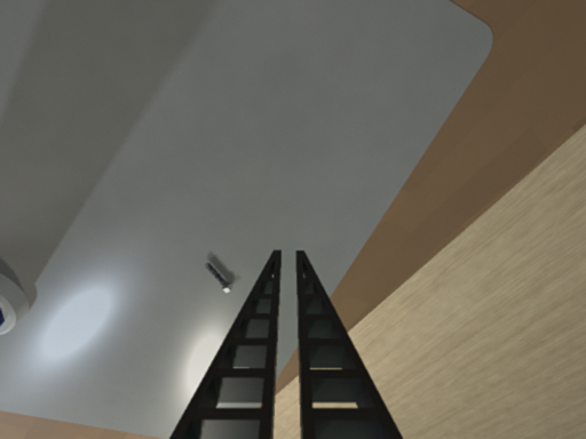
**Question:** how far to the bolt from gripper tips in each direction
Use a full sentence.
**Answer:** Using the gripper's own axes, the move from the fingertips to the bolt is 0.076 meters left, 0.112 meters down and 0.119 meters forward.

**Question:** Looking through the gripper camera, what's the vertical distance between the gripper's aim line and the spot at pixel [268, 64]? Use a full sentence.
**Answer:** According to the wrist camera, the spot at pixel [268, 64] sits relative to the claw's center line at 0.086 meters up.

**Question:** What's the approach distance from the fingertips to the spot at pixel [268, 64]? Use a full sentence.
**Answer:** The fingertips would draw even with the spot at pixel [268, 64] after a forward move of 0.125 meters.

**Question:** In which direction and by how much should the end effector translate sideways to align with the spot at pixel [58, 37]? Use a full sentence.
**Answer:** The horizontal offset in the image from the tool tip to the spot at pixel [58, 37] is 0.163 meters left.

